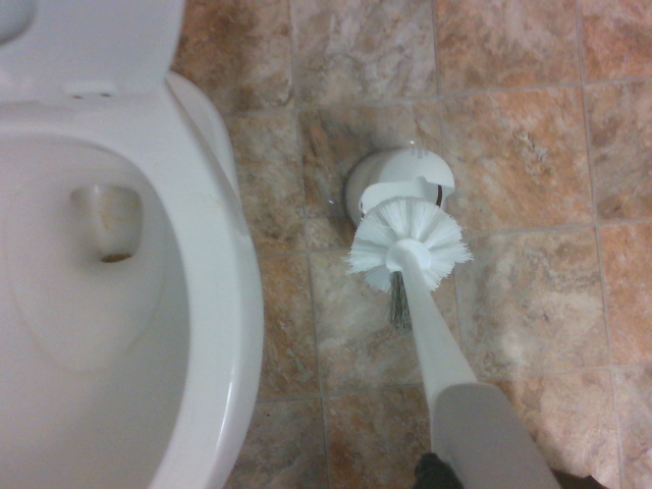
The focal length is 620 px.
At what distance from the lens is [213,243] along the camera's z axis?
1.501 feet

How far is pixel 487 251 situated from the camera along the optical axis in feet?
2.69

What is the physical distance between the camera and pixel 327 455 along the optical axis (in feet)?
2.65

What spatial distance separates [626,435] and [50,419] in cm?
69.5

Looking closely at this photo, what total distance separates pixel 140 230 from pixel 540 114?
0.54 metres

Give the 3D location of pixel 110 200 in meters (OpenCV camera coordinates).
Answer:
(-0.254, -0.044, 0.725)

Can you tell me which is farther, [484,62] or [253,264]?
[484,62]

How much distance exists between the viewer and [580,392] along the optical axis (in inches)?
32.06

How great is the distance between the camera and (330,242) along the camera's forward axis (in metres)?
0.82

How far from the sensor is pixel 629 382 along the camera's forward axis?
32.16 inches

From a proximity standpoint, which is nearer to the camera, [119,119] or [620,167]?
[119,119]

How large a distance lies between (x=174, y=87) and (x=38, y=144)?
0.31 meters

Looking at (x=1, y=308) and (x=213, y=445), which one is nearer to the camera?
(x=213, y=445)

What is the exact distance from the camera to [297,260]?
2.679ft

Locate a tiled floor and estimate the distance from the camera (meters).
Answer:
[509, 133], 0.826 meters

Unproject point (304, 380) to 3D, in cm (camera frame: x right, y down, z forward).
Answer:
(-3.1, 18.7, 80.9)

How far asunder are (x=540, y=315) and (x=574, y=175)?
19.0 cm

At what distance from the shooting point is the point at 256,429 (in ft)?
2.65
